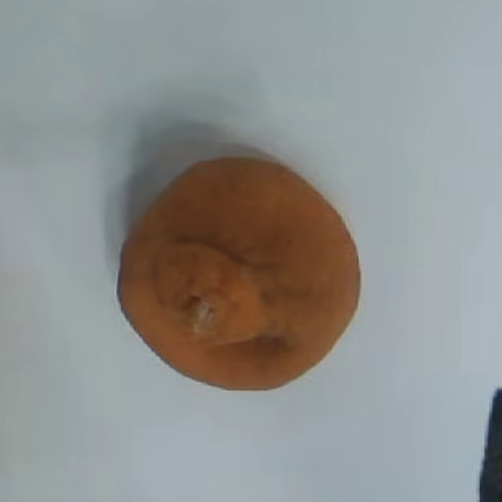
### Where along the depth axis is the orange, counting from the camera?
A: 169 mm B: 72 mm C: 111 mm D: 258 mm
D: 258 mm

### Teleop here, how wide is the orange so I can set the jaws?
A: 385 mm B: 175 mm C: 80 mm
C: 80 mm

